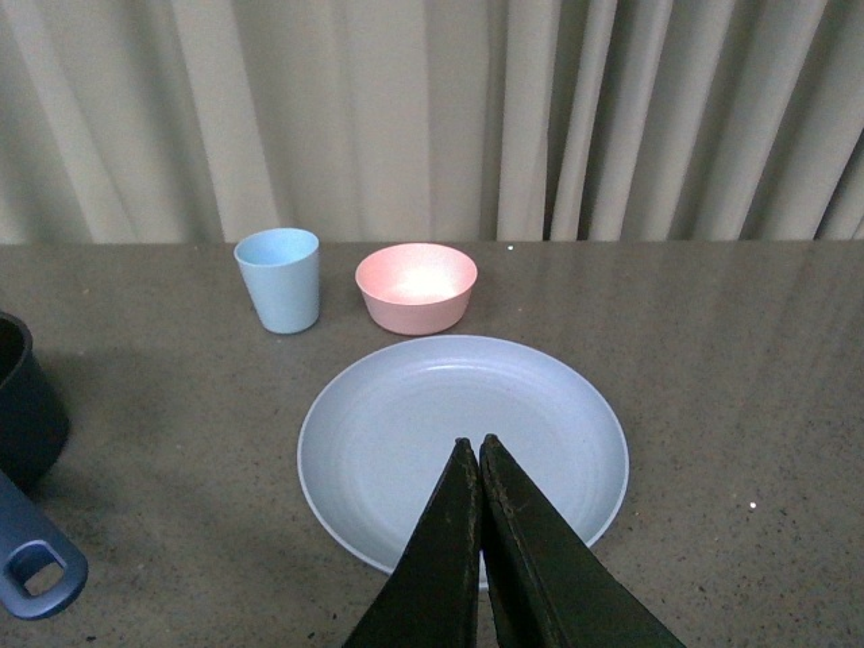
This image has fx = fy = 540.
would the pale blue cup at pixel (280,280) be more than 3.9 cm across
yes
